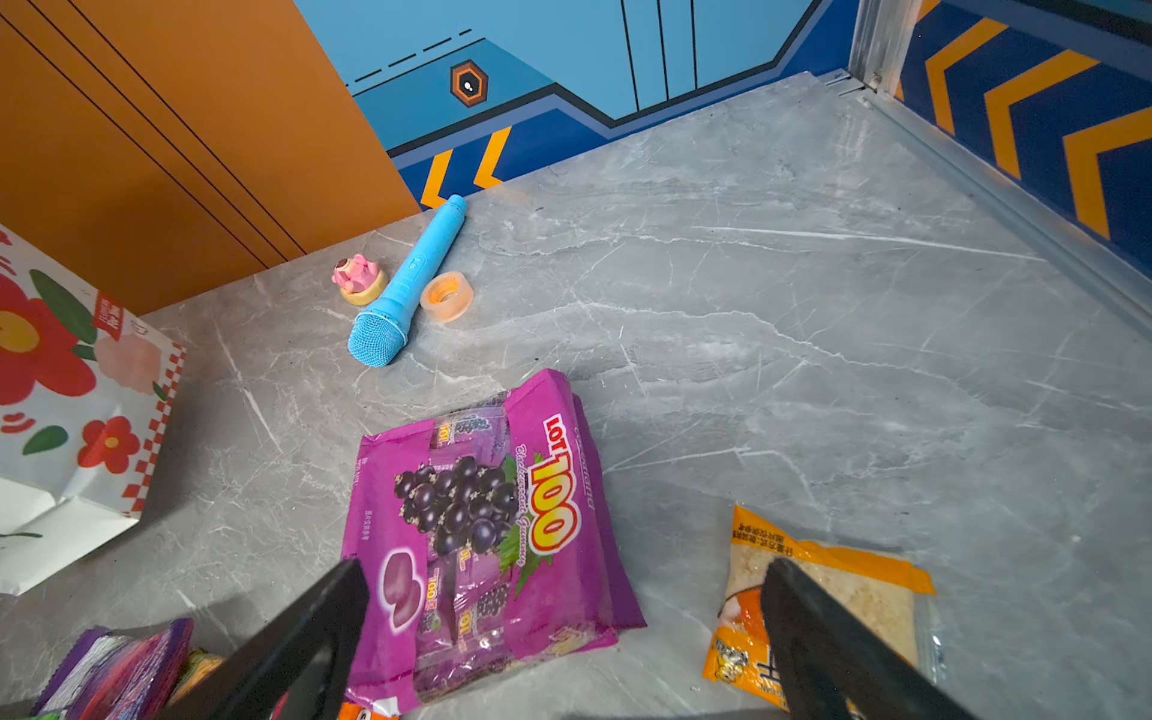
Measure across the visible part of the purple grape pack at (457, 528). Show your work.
Physical size ≈ 13.9 cm
Opposite edges: (422, 421), (504, 671)
Apparent size = √((504 - 422)² + (671 - 421)²) = 263 px
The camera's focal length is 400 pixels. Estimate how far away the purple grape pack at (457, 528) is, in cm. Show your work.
Distance = focal length · physical size / apparent size = 400 · 13.9 / 263 = 21.1 cm
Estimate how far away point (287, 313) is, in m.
0.52
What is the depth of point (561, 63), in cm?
46.9
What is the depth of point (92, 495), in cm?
29.7
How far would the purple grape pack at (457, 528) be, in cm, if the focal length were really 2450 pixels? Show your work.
Distance = focal length · physical size / apparent size = 2450 · 13.9 / 263 = 129.5 cm
